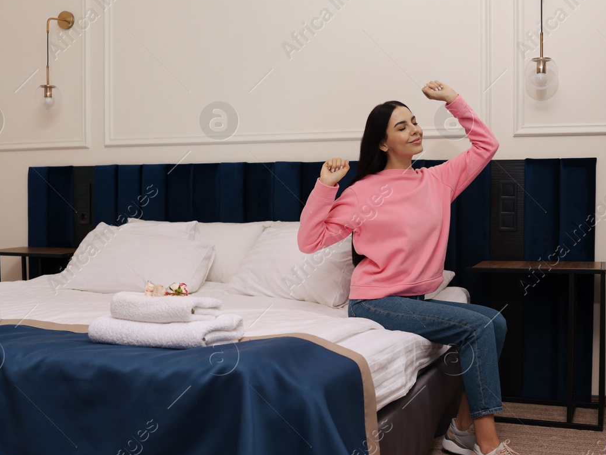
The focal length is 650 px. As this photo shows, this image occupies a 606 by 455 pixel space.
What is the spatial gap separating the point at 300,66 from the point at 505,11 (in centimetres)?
107

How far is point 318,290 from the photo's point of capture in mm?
2707

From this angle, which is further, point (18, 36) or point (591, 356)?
point (18, 36)

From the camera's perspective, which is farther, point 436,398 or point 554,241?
point 554,241

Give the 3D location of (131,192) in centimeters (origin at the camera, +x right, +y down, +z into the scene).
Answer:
(-96, -20, 375)

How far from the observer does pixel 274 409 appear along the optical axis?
4.56 feet

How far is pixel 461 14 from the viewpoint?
125 inches

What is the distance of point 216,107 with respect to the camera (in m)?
3.65

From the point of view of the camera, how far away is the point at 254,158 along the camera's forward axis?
3576 millimetres

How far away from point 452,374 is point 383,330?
495 mm

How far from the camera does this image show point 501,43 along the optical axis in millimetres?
3113

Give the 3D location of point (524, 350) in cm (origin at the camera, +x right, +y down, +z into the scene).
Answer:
(105, 58, 303)

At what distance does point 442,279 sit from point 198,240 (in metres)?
1.30

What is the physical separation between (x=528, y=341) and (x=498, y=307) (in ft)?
0.68

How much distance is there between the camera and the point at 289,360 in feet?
4.98

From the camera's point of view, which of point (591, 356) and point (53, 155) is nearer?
point (591, 356)

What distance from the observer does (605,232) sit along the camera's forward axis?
2956 millimetres

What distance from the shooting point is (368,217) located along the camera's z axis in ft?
8.06

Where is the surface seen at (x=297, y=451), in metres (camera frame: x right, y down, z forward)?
(-0.01, 0.48, 1.39)

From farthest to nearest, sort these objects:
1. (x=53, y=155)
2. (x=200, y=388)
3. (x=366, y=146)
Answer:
(x=53, y=155)
(x=366, y=146)
(x=200, y=388)

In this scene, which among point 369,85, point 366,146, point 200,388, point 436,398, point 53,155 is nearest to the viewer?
point 200,388

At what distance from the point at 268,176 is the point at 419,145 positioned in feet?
3.67

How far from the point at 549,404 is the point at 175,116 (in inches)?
97.9
